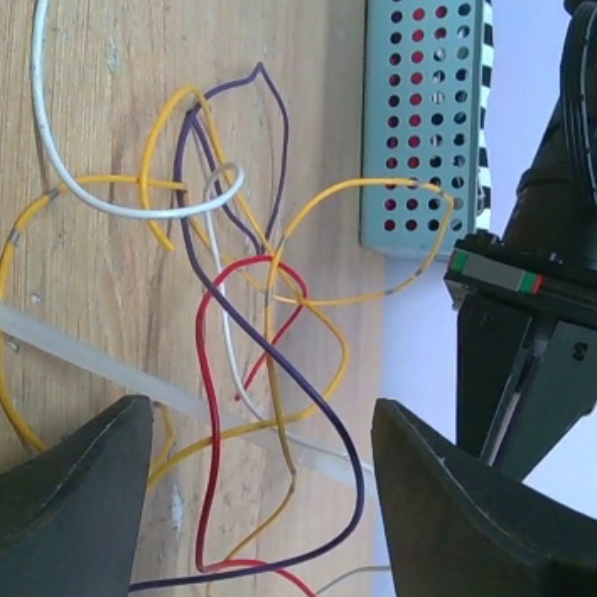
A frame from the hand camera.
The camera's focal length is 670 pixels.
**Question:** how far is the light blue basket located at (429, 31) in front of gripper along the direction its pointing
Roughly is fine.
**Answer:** 0.38 m.

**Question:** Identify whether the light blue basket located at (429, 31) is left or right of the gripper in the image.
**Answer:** Right.

